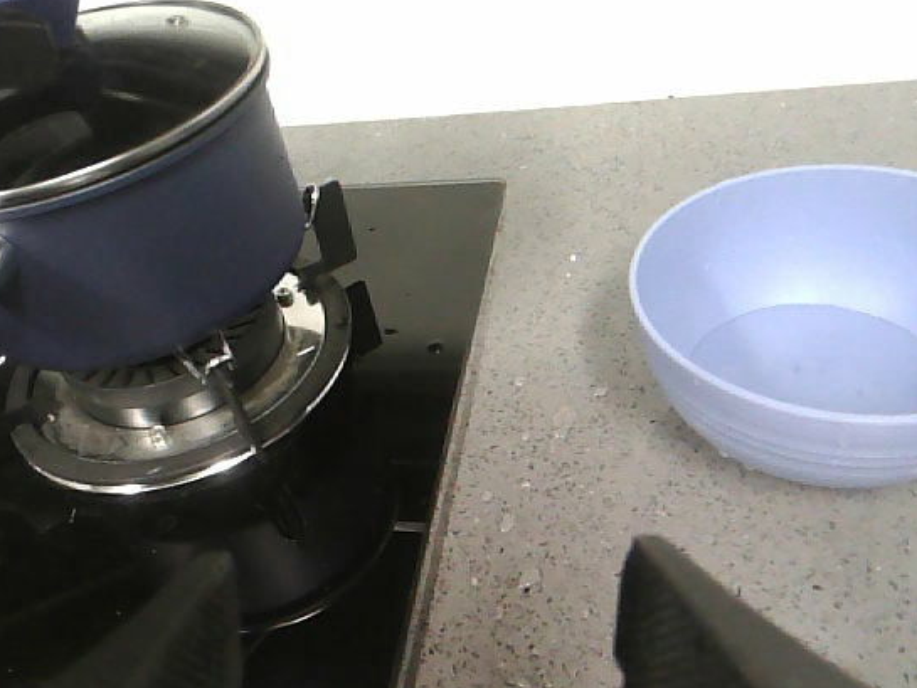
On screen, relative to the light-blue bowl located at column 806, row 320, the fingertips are lower.
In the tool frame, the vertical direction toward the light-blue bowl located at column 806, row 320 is down.
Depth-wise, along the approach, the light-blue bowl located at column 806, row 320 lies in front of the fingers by 26 cm.
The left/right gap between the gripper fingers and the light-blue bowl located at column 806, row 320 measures 17 cm right.
